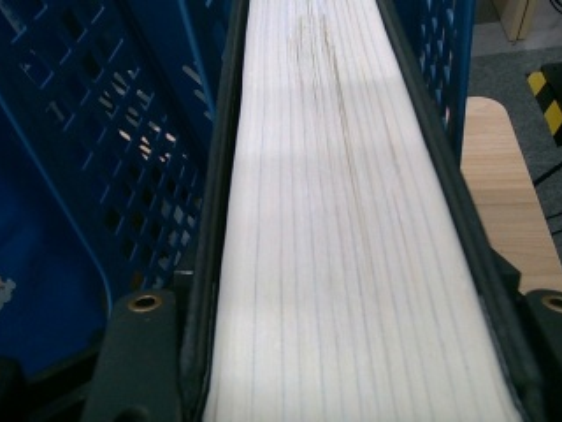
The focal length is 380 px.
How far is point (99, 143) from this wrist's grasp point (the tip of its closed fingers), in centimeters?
13.9

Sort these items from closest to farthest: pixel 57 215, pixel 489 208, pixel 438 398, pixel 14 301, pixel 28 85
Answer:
1. pixel 438 398
2. pixel 28 85
3. pixel 14 301
4. pixel 57 215
5. pixel 489 208

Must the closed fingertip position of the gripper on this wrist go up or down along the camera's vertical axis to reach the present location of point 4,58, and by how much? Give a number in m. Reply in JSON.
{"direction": "up", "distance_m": 0.064}

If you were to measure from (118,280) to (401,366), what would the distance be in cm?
17.9

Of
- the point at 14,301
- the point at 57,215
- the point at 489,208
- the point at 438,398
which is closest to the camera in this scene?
the point at 438,398

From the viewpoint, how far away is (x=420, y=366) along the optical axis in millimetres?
59

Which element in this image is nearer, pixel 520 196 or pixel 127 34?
pixel 127 34

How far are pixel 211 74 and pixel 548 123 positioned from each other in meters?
1.299

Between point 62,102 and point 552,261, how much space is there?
1.024 feet

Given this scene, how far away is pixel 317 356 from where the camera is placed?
6.2cm

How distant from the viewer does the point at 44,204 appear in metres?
0.207

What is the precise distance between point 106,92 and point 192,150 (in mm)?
89

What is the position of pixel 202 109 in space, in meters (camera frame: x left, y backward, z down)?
(0.055, -0.274, -0.072)

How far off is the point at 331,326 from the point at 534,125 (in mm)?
1318

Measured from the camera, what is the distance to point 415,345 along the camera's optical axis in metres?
0.061

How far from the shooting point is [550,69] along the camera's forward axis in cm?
118.1

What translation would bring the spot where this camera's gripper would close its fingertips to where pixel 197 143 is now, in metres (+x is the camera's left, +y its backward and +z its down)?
(0.076, -0.179, -0.058)

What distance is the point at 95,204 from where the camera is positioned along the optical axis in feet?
0.621

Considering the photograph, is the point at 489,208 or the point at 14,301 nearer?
the point at 14,301

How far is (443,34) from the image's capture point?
0.142 meters

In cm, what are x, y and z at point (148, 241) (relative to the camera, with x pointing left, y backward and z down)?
(8.0, -23.2, 1.9)

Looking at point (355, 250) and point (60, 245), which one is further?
point (60, 245)

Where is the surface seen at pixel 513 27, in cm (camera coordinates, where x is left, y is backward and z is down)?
(-83.0, -132.1, -65.5)

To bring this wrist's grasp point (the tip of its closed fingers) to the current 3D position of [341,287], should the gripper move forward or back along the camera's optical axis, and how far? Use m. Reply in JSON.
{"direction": "back", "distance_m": 0.044}

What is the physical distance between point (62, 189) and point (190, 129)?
0.412 feet

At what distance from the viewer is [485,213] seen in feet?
0.950

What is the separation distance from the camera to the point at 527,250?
0.873 feet
